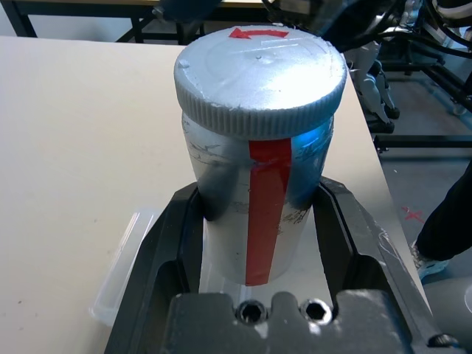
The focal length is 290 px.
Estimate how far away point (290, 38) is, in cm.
9.6
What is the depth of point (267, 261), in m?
0.13
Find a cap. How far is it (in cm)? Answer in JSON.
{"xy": [253, 82], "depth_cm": 8.1}
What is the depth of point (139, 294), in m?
0.07
